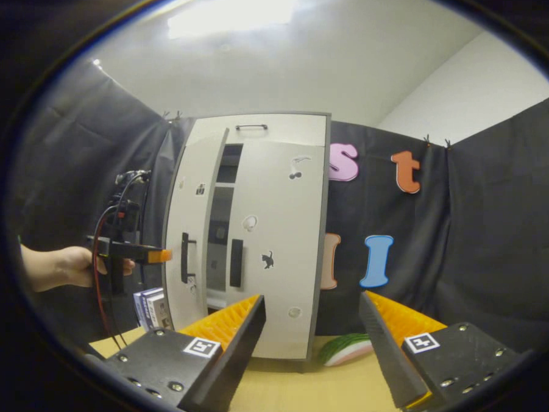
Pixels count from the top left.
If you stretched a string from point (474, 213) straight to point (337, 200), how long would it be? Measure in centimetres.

73.3 cm

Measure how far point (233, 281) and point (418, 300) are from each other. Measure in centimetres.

94.3 cm

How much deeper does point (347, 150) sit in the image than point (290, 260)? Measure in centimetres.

42.3 cm

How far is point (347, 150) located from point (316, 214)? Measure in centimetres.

59.9 cm

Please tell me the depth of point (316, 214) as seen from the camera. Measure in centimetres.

53.3 cm

